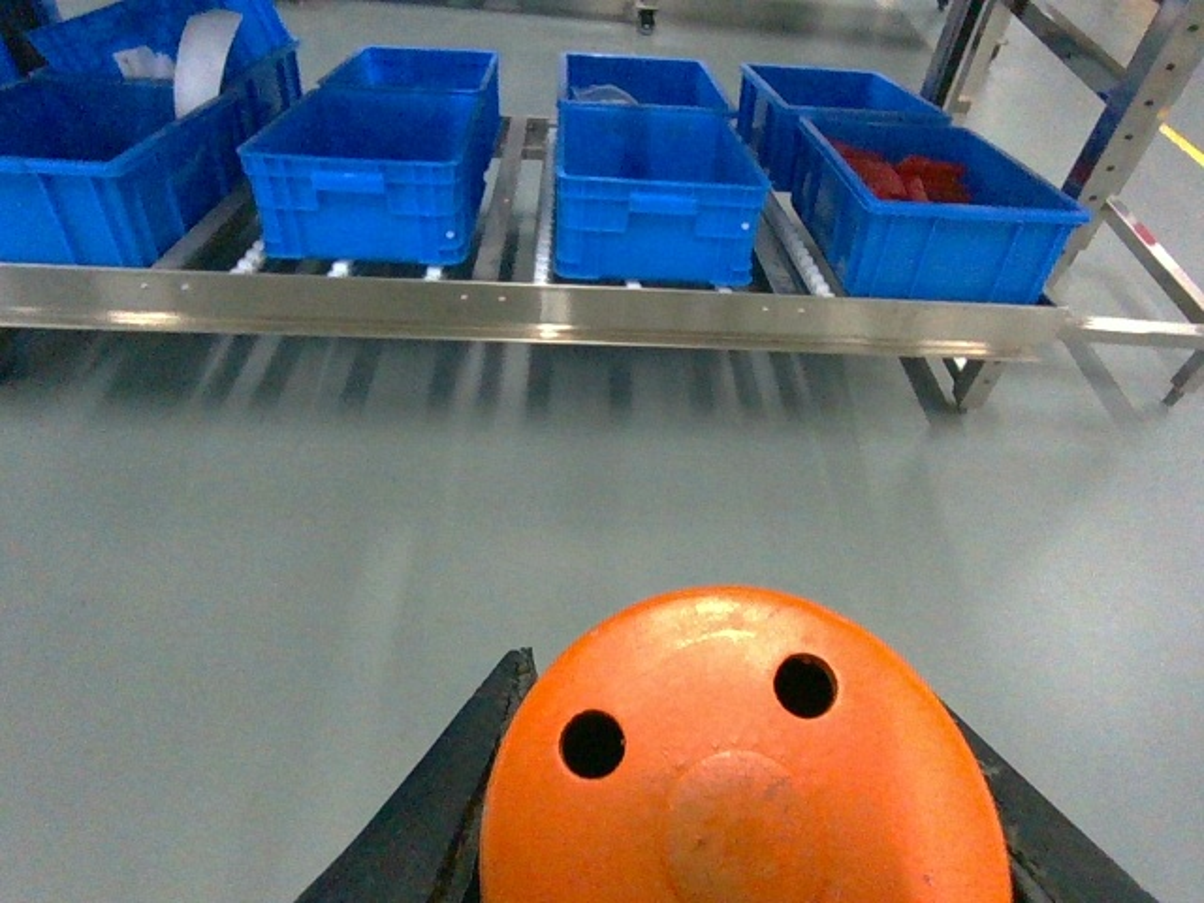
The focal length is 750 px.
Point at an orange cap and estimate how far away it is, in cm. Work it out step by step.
Location: (744, 753)
Endpoints: (501, 744), (967, 744)
Apparent size = 967 - 501 = 466 px
Actual size ≈ 4.4 cm
Distance from the camera = focal length · actual size / apparent size = 750 · 4.4 / 466 = 7.1 cm
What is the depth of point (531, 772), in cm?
6.8
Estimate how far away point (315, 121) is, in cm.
138.9
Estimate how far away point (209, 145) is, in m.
1.302
